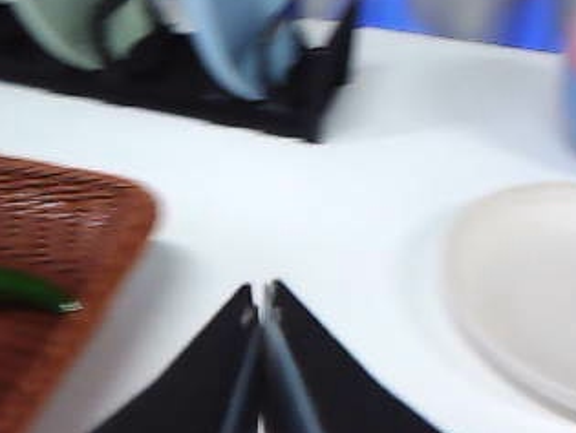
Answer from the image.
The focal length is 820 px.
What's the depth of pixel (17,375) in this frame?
Somewhere near 42.0 centimeters.

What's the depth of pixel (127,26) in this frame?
Somewhere near 71.9 centimeters.

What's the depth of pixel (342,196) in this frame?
Somewhere near 58.6 centimeters.

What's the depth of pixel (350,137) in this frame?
Somewhere near 65.1 centimeters.

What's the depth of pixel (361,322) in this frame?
Somewhere near 48.6 centimeters.

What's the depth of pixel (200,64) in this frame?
Somewhere near 69.2 centimeters.

